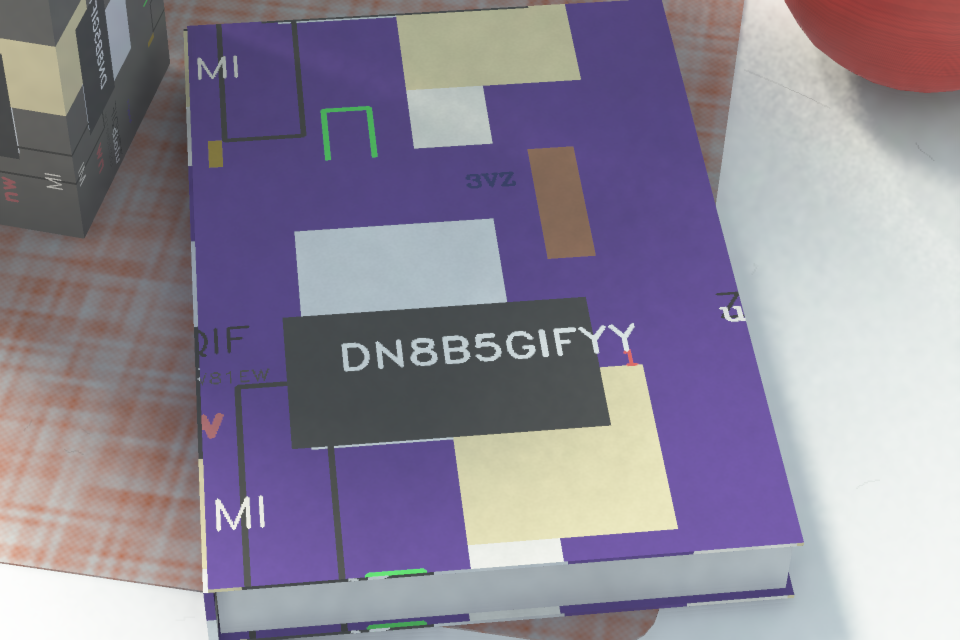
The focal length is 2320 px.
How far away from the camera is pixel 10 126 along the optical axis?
53.3cm

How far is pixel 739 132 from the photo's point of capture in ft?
1.93

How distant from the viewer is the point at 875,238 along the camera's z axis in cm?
56.1

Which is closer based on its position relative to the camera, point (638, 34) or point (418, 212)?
point (418, 212)

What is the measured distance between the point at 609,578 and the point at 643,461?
0.03m

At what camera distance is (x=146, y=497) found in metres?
0.50

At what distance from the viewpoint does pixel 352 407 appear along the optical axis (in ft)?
1.62

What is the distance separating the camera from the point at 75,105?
1.746 feet

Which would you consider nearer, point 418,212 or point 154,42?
point 418,212

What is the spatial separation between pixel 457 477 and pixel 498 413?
0.02 metres

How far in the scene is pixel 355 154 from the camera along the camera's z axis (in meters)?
0.55

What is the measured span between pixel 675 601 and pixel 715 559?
14mm

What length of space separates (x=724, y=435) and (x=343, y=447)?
0.264 ft

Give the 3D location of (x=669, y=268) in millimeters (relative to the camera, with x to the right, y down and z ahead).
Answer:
(43, -12, 526)

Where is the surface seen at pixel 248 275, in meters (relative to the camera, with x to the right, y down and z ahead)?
(-0.052, -0.010, 0.522)

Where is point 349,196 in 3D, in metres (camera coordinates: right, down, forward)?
(-0.030, -0.029, 0.541)

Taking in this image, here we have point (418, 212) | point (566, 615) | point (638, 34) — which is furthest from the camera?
point (638, 34)

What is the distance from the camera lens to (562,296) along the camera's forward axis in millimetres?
519

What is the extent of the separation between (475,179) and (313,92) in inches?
1.97

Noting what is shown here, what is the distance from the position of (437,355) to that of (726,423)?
0.07 meters

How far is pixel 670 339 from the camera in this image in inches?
20.09

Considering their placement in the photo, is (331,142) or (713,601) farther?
(331,142)

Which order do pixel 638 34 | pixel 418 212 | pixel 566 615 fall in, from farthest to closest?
1. pixel 638 34
2. pixel 418 212
3. pixel 566 615
